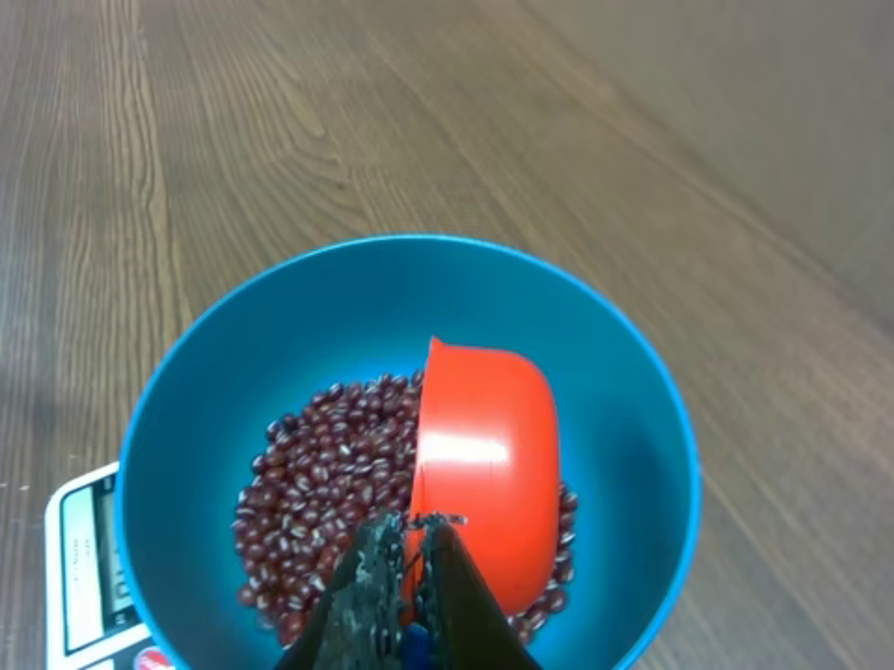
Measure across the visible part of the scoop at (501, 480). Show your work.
Real span ≈ 3.2 cm
Edge pixels: (415, 471), (558, 486)
Span in pixels = √((558 - 415)² + (486 - 471)²) = 144 px
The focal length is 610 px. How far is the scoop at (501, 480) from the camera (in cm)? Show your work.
Depth = focal length × real span / span in pixels = 610 × 3.2 / 144 = 13.6 cm
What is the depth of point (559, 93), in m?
0.504
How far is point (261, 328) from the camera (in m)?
0.227
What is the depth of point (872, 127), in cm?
31.9
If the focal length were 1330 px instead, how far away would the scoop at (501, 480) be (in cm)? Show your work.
Depth = focal length × real span / span in pixels = 1330 × 3.2 / 144 = 29.6 cm
